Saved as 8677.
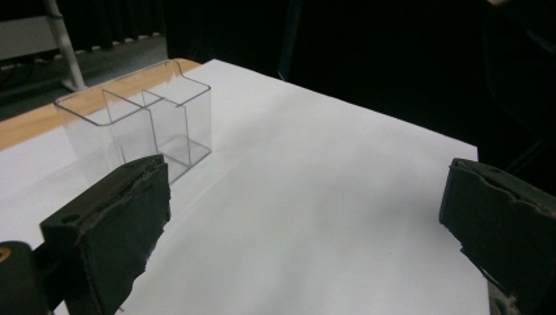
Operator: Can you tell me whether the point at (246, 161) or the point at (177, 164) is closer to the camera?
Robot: the point at (177, 164)
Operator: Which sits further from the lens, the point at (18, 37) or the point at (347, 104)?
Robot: the point at (18, 37)
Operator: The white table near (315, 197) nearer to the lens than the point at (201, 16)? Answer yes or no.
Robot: yes
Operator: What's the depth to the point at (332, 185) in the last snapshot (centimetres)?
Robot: approximately 33.7 cm
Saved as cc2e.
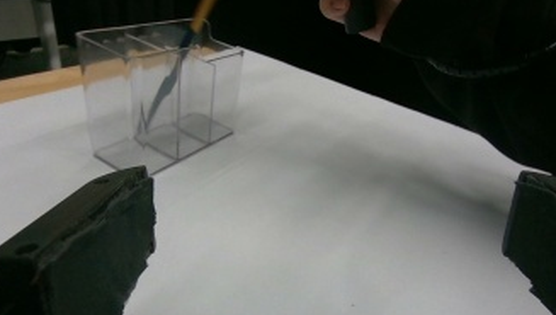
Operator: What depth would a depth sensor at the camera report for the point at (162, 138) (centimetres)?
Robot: approximately 30.3 cm
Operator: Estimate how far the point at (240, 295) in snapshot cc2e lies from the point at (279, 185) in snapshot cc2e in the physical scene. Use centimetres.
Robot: approximately 12.3 cm
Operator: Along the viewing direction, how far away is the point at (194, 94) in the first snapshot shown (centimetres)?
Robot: approximately 31.5 cm
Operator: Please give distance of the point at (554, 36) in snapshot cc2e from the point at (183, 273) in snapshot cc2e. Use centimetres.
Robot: approximately 28.9 cm
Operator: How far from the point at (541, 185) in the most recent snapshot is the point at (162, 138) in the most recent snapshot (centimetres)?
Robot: approximately 27.2 cm
